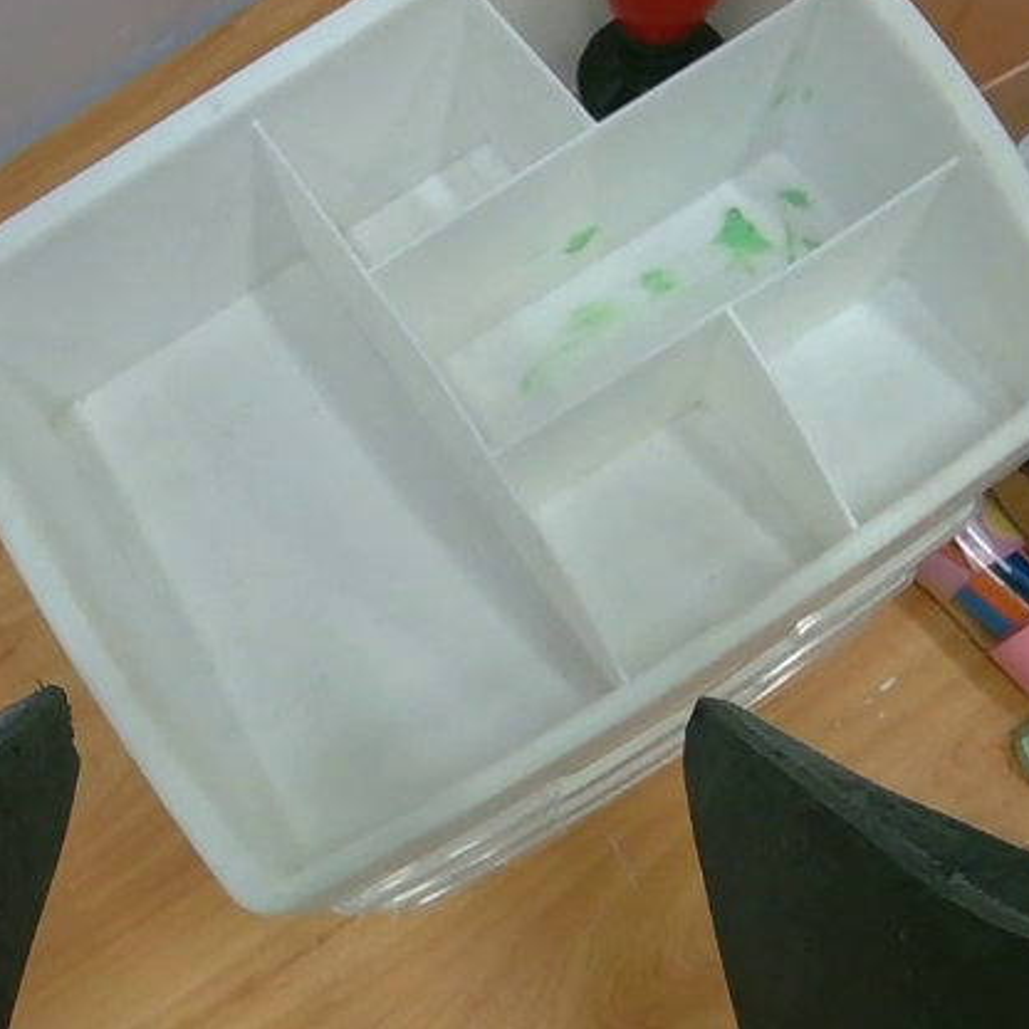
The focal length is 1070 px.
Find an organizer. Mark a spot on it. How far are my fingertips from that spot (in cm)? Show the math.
Where the fingertips would meet: pixel (378, 714), depth ≈ 14.9 cm
Organizer: pixel (495, 350), depth ≈ 28.9 cm
Ahead = object depth - fingertip depth = 28.9 - 14.9 = 14.0 cm
Right of the fingertips ≈ 3.0 cm
Down from the fingertips ≈ -8.2 cm
Total distance = √(ahead² + right² + down²) = √(14.0² + 3.0² + (-8.2)²) = 16.5 cm
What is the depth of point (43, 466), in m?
0.27
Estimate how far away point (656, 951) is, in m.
0.43
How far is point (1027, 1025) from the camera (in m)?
0.07
